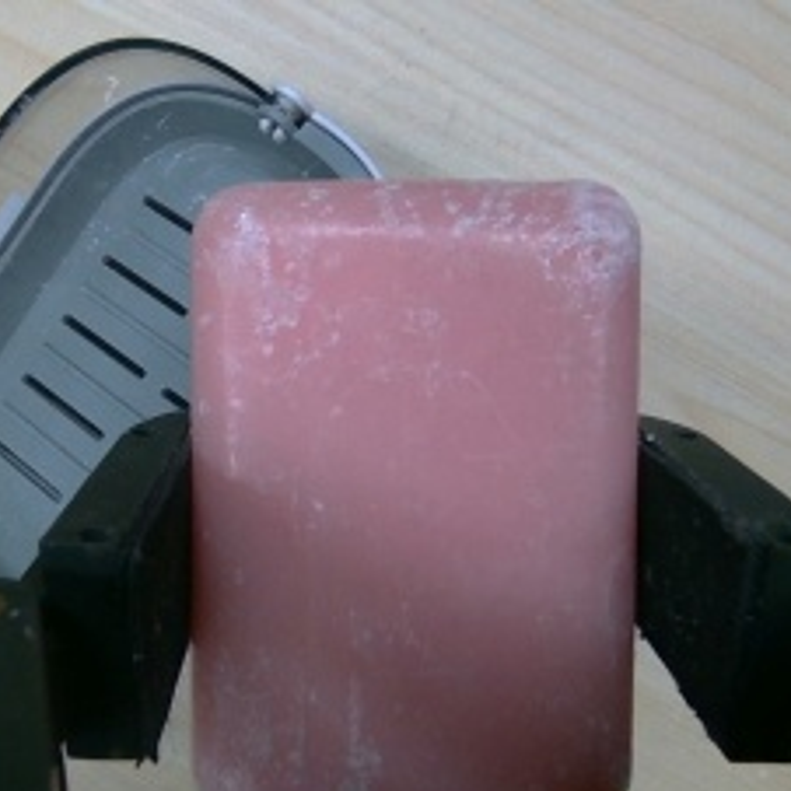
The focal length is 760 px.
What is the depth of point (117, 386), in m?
0.17
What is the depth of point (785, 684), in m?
0.07
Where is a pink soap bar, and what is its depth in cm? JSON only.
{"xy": [418, 306], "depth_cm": 8.1}
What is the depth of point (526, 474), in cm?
8.2
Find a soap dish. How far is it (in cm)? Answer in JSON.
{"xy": [15, 358], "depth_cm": 17.5}
